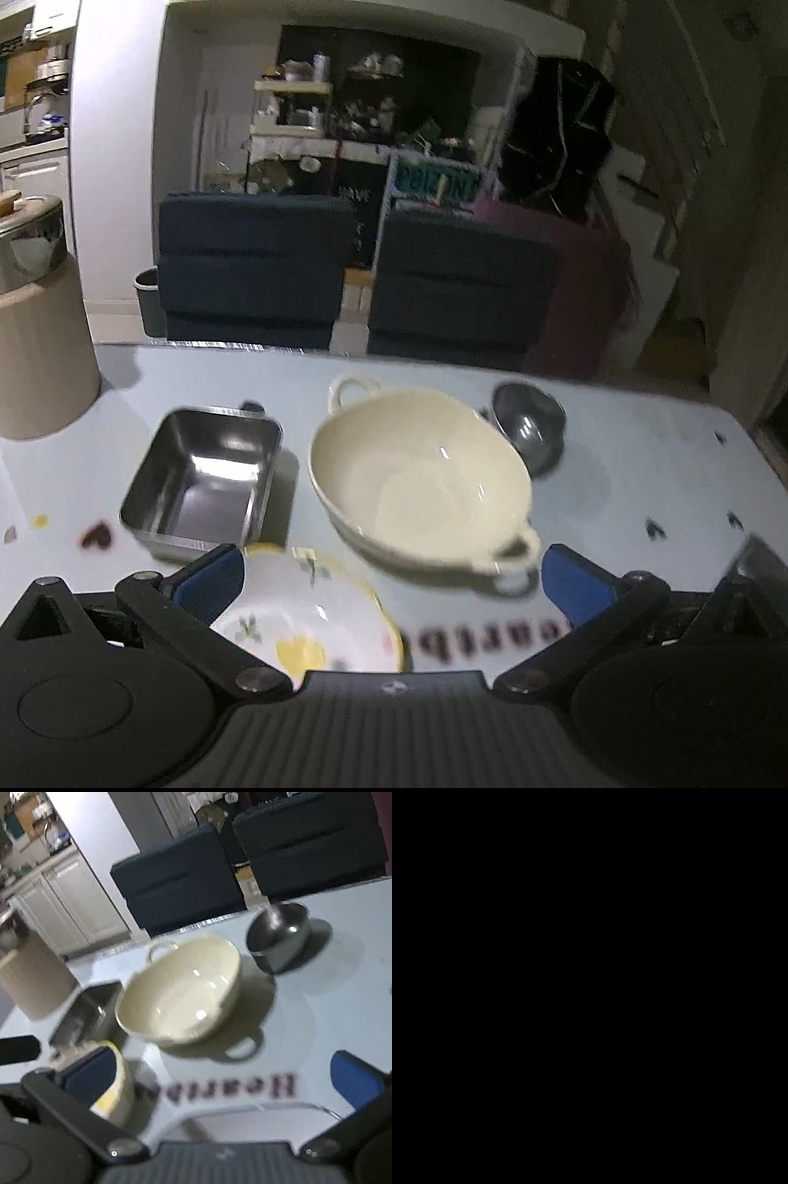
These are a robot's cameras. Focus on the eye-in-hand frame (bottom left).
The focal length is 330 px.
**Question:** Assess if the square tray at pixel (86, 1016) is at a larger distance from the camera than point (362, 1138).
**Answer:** yes

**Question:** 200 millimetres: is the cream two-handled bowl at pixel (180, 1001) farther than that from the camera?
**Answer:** yes

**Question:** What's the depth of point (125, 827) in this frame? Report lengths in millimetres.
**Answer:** I'd estimate 1989 millimetres.

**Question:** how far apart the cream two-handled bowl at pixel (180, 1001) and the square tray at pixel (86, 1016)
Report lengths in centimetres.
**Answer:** Around 17.6 centimetres, point to point.

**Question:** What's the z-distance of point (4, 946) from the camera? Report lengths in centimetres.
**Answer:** It's about 57.1 centimetres away.

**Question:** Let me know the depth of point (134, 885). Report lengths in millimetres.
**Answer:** About 1021 millimetres.

